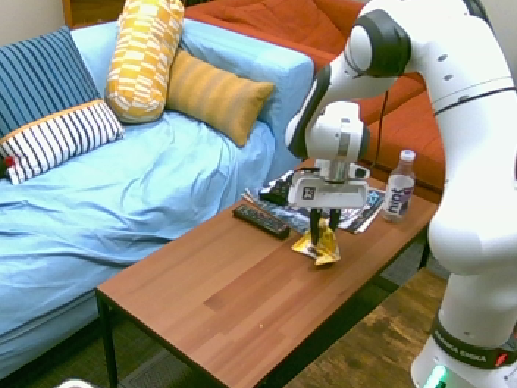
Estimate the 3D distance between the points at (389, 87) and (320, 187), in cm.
35.9
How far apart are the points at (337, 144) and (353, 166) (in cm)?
14.3
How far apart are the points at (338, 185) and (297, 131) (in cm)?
22.8
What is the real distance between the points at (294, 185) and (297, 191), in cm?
1.7
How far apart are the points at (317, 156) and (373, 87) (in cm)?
23.5
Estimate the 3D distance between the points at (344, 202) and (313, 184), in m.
0.10
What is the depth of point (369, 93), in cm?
108.5
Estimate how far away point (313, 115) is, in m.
1.18
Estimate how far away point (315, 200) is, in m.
1.39
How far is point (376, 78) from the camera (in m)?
1.04
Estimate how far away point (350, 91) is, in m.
1.09
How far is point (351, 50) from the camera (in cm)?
106.1
